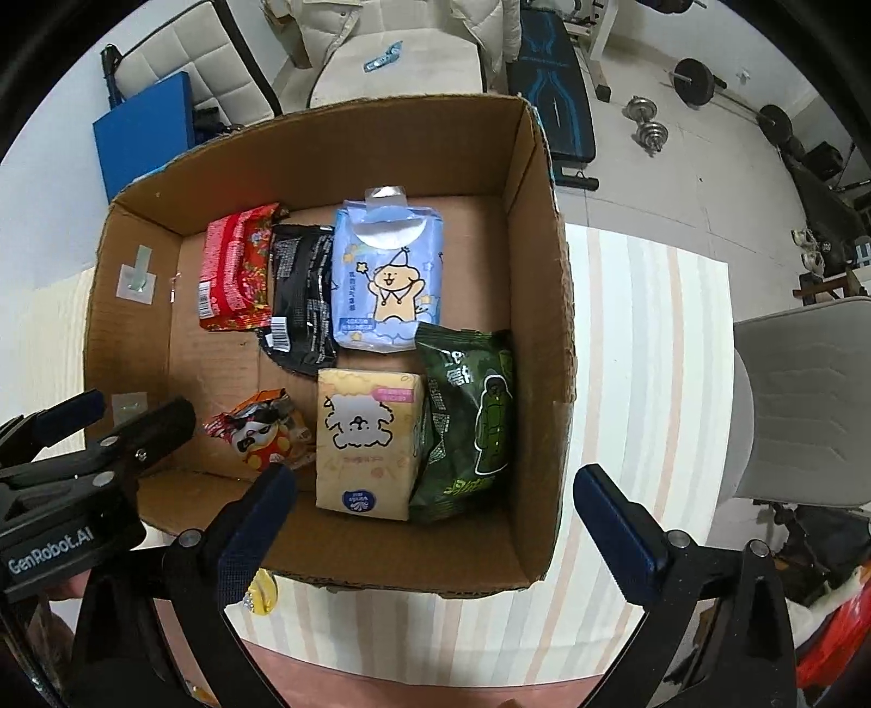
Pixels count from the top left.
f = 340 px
At what distance from the camera does the yellow tissue pack at pixel (367, 441) appear? Round it. Answer in a sentence. From the viewpoint of this photo, the yellow tissue pack at pixel (367, 441) is 18 cm away.
At what distance from the camera does the cardboard box at pixel (537, 305) appear? Round it. Answer in a sentence. From the viewpoint of this photo, the cardboard box at pixel (537, 305) is 16 cm away.
How wide should I open the fingers to get around the yellow tissue pack at pixel (367, 441)? Round it. Answer in a sentence. The yellow tissue pack at pixel (367, 441) has a width of 6 cm.
